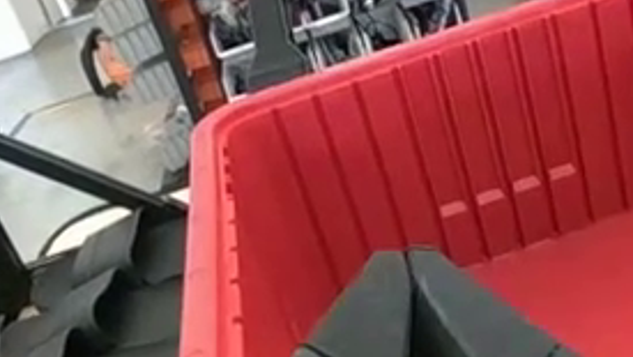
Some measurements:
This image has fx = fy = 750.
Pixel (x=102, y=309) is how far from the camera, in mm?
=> 683
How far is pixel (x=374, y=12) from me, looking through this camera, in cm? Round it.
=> 237
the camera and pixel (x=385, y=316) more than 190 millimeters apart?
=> no
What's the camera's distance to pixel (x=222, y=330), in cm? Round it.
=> 29
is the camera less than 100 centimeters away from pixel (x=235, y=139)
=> yes
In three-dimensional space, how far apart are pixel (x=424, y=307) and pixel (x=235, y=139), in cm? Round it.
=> 42
